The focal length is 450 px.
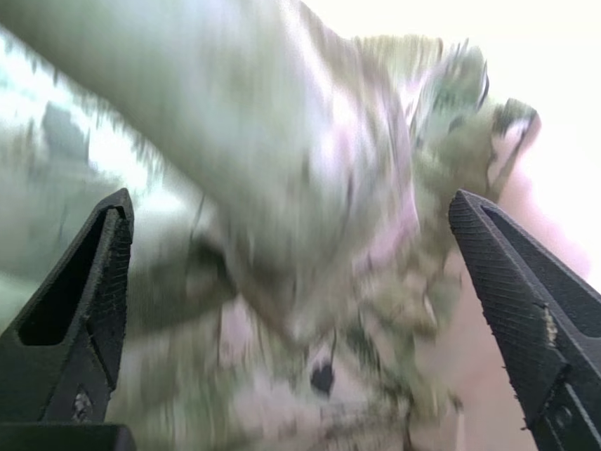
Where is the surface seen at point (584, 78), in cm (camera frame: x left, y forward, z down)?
(-18.6, 31.0, -9.7)

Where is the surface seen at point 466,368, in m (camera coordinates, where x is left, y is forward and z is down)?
(-0.099, 0.282, 0.086)

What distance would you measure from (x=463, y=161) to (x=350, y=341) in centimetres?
14.1

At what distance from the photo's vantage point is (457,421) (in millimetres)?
272

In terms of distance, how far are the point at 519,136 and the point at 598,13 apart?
0.102 metres

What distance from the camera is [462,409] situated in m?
0.275

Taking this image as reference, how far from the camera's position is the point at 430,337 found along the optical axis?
0.942 ft

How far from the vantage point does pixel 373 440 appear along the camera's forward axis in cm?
26.6

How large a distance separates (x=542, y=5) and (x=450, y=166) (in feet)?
0.437

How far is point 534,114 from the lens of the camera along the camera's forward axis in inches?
12.23

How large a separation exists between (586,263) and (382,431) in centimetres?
16.0

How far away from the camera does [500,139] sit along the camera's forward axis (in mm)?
311

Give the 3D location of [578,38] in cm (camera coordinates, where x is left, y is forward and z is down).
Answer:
(-18.6, 31.7, -12.6)

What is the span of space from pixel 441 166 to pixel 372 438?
0.177m

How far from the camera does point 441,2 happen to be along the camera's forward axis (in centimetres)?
34.0

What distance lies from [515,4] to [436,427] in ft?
0.949

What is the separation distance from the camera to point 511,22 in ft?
1.074

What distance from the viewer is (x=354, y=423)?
267 mm
